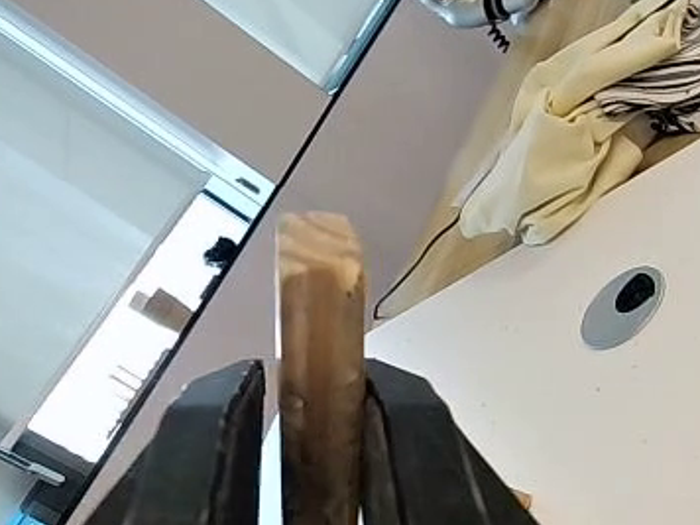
The picture puts the spot at (x=413, y=388) at a depth of 8.8 cm.
The spot at (x=569, y=290) appears at a camera distance of 44.2 cm.
As the crow flies, the spot at (x=569, y=290) to the spot at (x=508, y=374) is 7.3 cm.
Measured from the camera, the spot at (x=675, y=299) is 34.6 cm away.
As the crow flies, the spot at (x=413, y=388) to the spot at (x=675, y=299) is 30.7 cm.
Along the camera's viewing axis, the spot at (x=541, y=158) is 49.1 cm out.
Comparing how far the spot at (x=508, y=374) and the spot at (x=293, y=272) are from the camera, the nearer is the spot at (x=293, y=272).
